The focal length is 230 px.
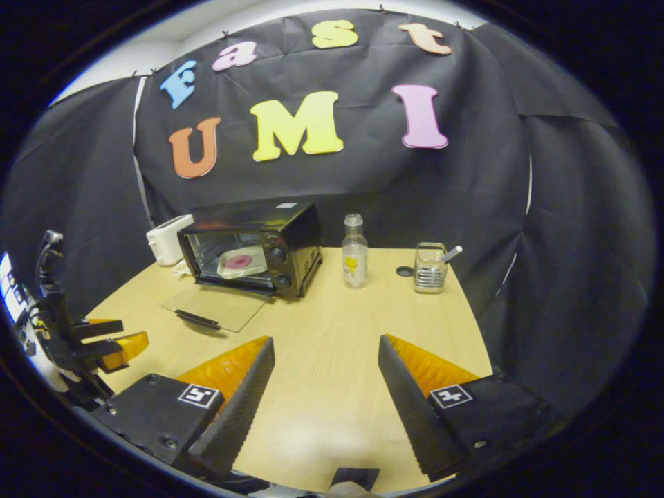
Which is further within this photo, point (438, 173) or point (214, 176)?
point (214, 176)

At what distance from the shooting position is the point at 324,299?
51.0 centimetres

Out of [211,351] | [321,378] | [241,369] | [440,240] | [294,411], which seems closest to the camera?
[241,369]

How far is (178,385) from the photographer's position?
5.8cm

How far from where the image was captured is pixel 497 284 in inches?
30.05

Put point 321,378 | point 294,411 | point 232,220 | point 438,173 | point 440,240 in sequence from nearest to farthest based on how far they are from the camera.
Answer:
point 294,411 → point 321,378 → point 232,220 → point 438,173 → point 440,240

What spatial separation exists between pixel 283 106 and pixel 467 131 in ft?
2.27

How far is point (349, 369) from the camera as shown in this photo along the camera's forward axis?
1.021ft

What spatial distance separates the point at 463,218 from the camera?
27.66 inches

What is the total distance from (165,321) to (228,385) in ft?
1.79

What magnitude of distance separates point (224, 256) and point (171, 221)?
457 millimetres

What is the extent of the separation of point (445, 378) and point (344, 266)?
45.6 centimetres

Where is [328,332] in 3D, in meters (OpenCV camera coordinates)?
(-0.005, 0.184, 0.402)

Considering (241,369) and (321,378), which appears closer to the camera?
(241,369)

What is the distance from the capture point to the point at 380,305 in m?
0.47

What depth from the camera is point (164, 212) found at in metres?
0.87

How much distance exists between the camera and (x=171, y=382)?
0.06 m

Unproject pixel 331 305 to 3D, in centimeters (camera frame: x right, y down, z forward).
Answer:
(0.0, 14.4, 48.5)

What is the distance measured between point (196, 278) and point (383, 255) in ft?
1.96

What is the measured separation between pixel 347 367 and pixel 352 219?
34.6 cm

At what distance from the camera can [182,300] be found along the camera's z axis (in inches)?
20.54

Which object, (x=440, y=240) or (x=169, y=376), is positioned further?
(x=440, y=240)

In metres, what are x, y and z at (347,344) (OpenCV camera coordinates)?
(0.030, 0.196, 0.368)
